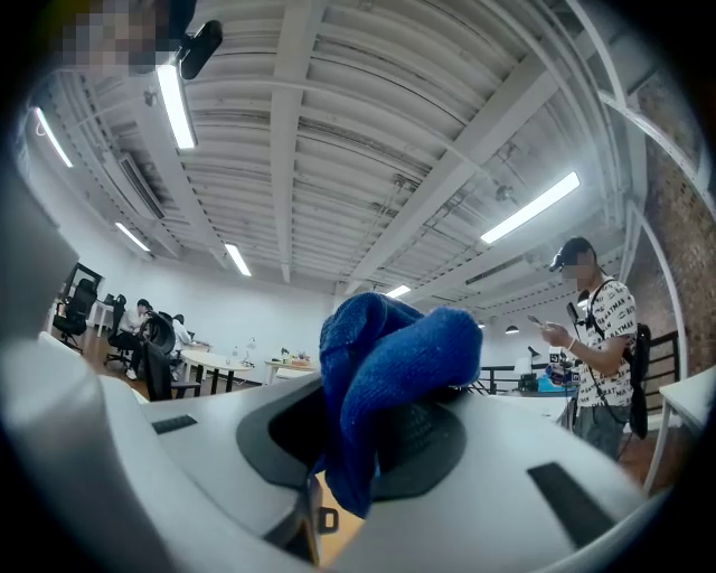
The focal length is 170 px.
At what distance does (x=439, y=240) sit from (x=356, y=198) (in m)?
1.43

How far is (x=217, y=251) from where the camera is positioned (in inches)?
114.61

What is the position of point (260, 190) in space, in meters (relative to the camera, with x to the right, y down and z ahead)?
(-1.288, -1.257, 1.890)

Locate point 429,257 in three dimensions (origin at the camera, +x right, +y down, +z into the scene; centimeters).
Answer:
(129.4, -50.2, 290.9)

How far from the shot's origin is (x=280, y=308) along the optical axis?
11.262ft

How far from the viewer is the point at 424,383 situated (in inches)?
2.60

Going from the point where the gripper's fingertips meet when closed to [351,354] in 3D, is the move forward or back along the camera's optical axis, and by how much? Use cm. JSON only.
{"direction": "back", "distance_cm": 2.7}

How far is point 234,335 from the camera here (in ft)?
9.69

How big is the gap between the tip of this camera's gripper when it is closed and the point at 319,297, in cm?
378.0

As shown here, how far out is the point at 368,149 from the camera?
1361mm

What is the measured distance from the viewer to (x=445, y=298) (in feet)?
13.78

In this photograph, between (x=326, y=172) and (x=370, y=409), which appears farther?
(x=326, y=172)

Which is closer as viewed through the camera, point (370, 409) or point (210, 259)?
point (370, 409)

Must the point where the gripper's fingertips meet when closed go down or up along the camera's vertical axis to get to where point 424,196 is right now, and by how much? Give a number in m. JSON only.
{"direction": "up", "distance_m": 0.981}

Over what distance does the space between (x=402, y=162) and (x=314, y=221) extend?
4.668 ft

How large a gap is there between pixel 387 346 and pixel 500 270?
11.116ft

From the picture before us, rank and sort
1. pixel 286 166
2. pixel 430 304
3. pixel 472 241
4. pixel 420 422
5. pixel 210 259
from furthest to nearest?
pixel 430 304
pixel 210 259
pixel 472 241
pixel 286 166
pixel 420 422

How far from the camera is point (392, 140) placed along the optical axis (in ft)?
4.13

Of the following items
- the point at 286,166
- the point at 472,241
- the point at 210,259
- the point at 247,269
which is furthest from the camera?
the point at 210,259

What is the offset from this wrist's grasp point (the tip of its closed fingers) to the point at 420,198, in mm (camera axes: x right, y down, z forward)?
(676, -985, 1530)

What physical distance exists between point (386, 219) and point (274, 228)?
1822 mm

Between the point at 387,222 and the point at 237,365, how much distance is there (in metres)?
2.63

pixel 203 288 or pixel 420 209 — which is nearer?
pixel 420 209

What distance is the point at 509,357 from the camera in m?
3.03

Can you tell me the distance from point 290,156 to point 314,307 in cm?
292.4

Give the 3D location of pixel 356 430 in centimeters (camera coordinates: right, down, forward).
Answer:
(-0.1, 6.9, 6.6)

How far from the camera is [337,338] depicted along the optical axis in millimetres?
81
